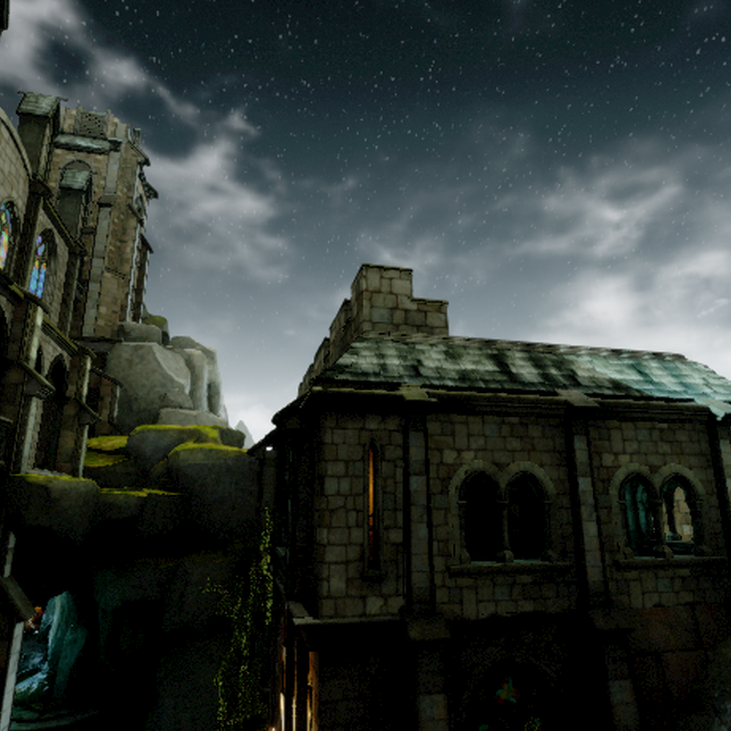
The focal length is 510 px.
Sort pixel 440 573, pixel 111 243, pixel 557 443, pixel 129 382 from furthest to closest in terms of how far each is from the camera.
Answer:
pixel 111 243, pixel 129 382, pixel 557 443, pixel 440 573

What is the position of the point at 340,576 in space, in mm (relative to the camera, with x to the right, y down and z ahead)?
(-471, 3944, 9410)

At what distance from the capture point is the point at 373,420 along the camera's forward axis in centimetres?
1034

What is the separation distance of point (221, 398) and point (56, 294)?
51.8 ft

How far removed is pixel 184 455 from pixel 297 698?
45.7ft

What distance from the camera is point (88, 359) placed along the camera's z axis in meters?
22.4

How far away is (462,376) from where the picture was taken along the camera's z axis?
11360mm

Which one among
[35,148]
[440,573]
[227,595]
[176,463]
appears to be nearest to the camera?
[440,573]

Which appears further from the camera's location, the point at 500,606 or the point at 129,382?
the point at 129,382

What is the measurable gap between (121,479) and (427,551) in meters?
17.7

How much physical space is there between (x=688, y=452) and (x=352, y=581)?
840 centimetres

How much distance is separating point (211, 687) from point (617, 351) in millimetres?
17305

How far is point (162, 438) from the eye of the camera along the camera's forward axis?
23.7 meters

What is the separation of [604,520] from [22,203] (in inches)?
1032

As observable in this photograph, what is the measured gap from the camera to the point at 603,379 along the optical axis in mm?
12465

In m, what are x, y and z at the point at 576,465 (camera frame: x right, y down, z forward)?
(4.53, 2.15, 10.86)

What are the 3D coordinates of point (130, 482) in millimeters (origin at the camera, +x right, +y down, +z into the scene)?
(-10589, 5318, 22815)

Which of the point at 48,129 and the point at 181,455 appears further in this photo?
the point at 48,129

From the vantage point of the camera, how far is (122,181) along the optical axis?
35.0 metres

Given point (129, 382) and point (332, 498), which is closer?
point (332, 498)

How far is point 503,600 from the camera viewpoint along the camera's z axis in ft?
32.5

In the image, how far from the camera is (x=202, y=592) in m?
19.1

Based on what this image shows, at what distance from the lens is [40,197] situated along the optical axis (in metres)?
23.7
